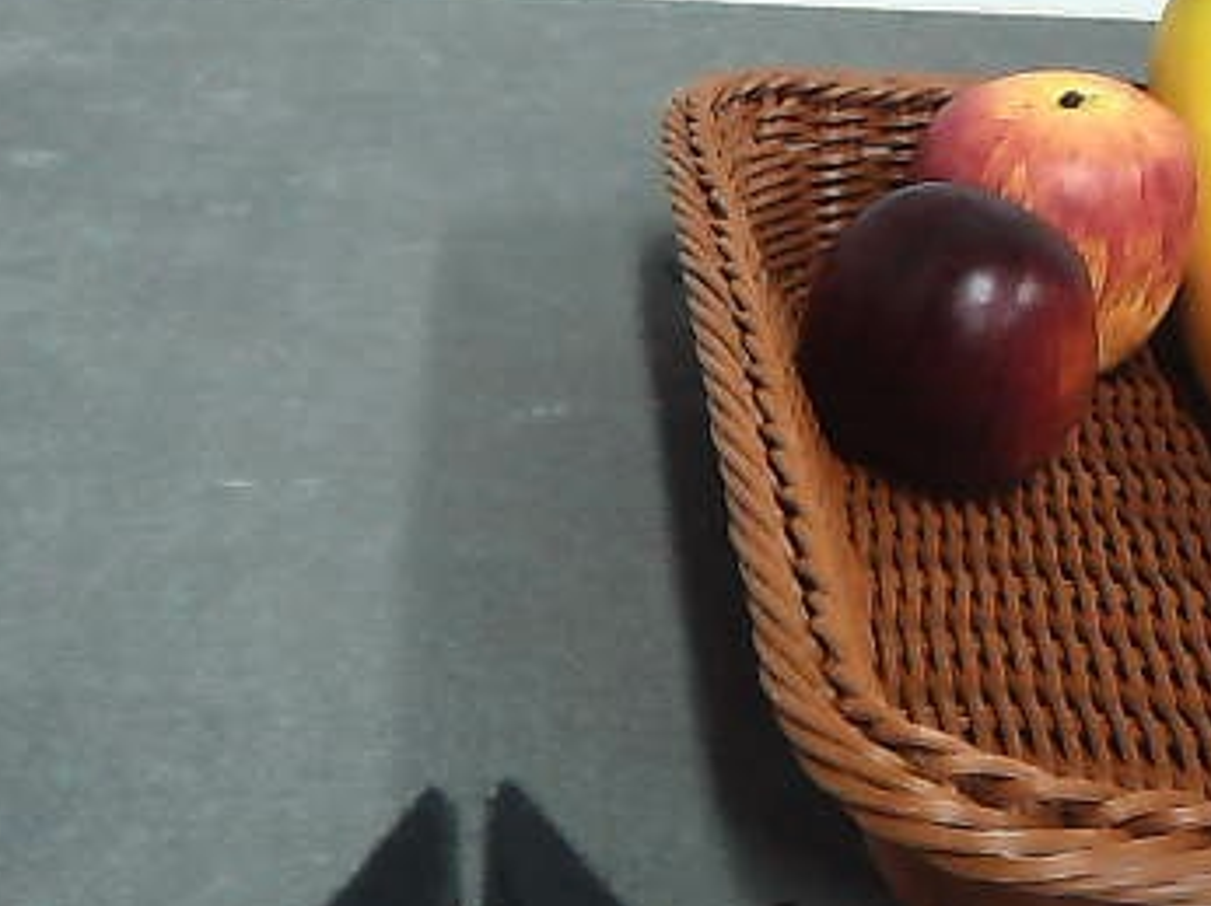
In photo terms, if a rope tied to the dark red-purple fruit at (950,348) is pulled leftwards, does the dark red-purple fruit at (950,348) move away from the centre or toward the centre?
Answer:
toward the centre
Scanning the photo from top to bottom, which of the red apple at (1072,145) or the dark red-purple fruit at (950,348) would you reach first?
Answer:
the red apple
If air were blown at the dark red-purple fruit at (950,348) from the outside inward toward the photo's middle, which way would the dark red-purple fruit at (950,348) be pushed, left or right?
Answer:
left
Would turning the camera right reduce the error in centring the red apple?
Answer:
yes
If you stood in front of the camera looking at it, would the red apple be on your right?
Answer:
no
